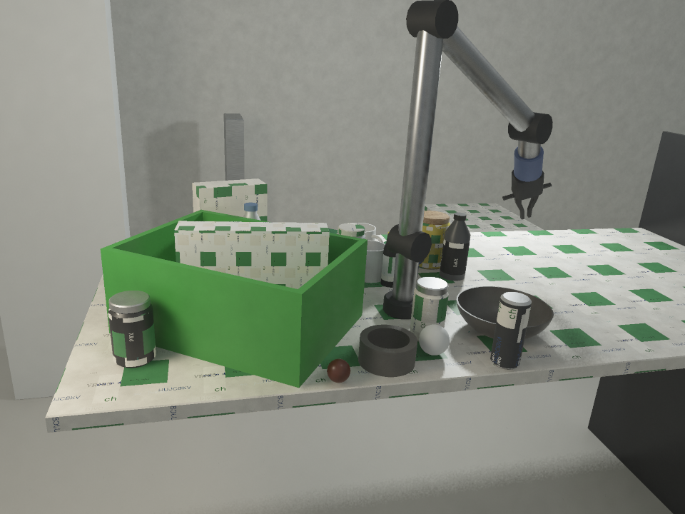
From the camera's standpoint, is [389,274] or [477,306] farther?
[389,274]

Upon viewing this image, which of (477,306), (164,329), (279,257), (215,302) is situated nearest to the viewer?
(215,302)

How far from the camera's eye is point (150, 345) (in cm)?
94.7

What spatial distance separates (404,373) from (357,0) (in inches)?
118.59

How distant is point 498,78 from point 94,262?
5.361ft

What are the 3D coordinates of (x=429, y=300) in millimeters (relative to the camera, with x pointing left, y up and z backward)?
(-164, -82, -1040)

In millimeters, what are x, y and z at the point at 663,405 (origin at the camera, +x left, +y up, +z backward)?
(-1075, -496, -1859)

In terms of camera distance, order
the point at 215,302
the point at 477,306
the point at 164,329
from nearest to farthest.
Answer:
the point at 215,302 < the point at 164,329 < the point at 477,306

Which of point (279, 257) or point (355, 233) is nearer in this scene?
point (279, 257)

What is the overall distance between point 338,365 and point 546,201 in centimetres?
369.2

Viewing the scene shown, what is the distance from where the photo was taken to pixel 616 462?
2.056 meters

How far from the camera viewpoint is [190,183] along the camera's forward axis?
11.699ft

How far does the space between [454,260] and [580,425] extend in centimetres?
131.2

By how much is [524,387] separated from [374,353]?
69.37 inches

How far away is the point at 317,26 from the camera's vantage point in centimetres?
340.2

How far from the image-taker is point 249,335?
92.2 cm

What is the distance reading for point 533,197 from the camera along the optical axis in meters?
1.367

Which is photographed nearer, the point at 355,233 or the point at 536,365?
the point at 536,365

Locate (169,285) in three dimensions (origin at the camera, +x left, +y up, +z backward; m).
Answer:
(0.298, -0.050, -0.955)

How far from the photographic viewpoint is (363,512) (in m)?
1.770

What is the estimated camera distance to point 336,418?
220.8 cm

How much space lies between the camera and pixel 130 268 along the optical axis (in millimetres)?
977

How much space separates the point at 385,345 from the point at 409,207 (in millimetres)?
276
